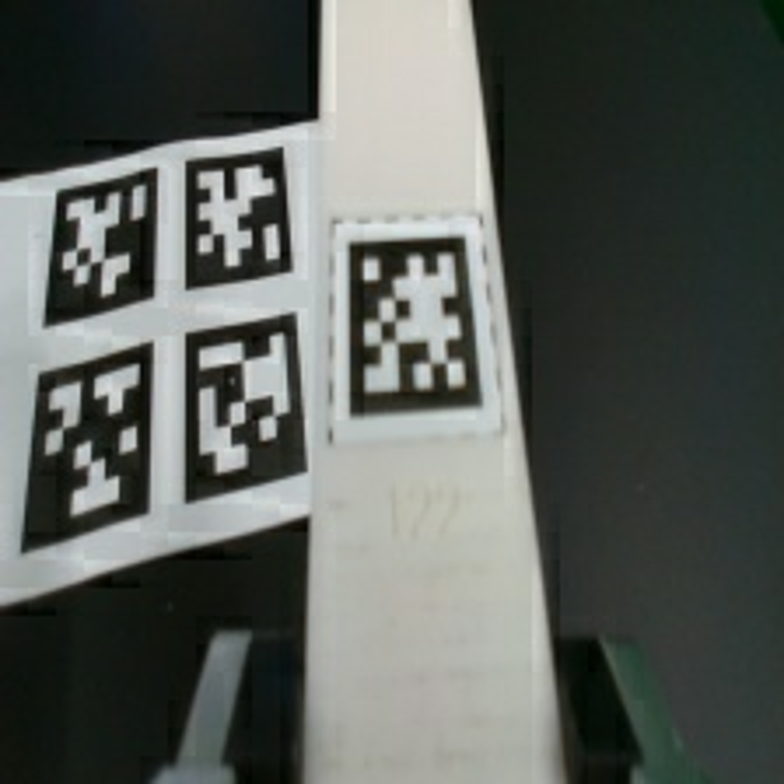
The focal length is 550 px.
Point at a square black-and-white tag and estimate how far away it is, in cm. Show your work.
Position in the image: (92, 432)
Endpoints: (32, 444), (147, 447)
Apparent size = √((147 - 32)² + (447 - 444)²) = 115 px
True size ≈ 4.6 cm
Distance = focal length · true size / apparent size = 550 · 4.6 / 115 = 22.0 cm
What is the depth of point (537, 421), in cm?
23.3
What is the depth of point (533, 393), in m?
0.24
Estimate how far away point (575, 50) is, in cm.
30.8
